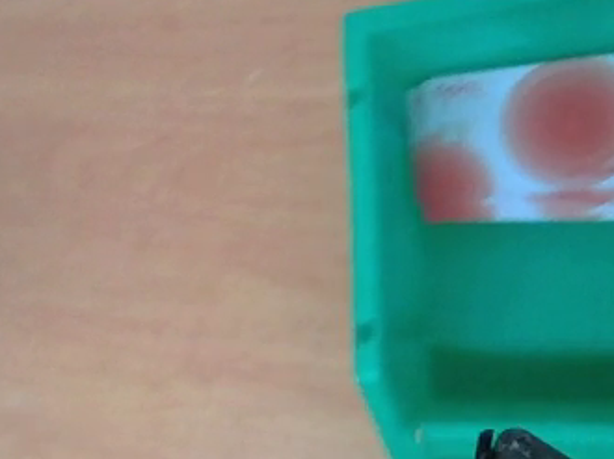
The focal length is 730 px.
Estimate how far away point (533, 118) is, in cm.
30.2
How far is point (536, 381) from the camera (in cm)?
30.5
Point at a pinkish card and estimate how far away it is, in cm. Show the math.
Location: (547, 140)
Edge pixels: (526, 66), (541, 219)
Apparent size = sqrt((541 - 526)**2 + (219 - 66)**2) = 154 px
Physical size ~ 6.5 cm
Depth = focal length * physical size / apparent size = 730 * 6.5 / 154 = 30.8 cm
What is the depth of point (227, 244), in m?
0.379
